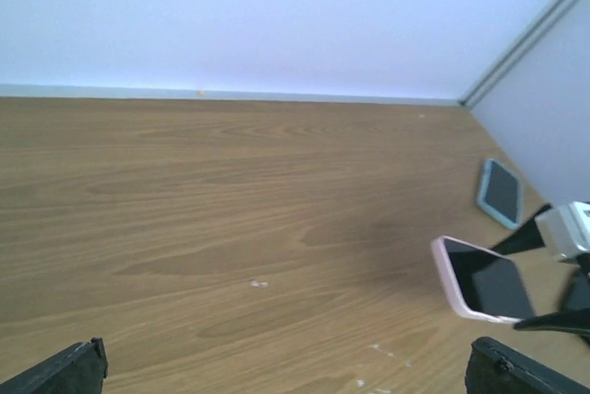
- Forward gap along the gripper's axis between gripper tips and the pink phone case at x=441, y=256? Reply in plain English.
- About 0.236 m along the axis.
- Tell me the sideways offset of the pink phone case relative to the end effector. Reply in plain English.
- Looks like 0.147 m right.
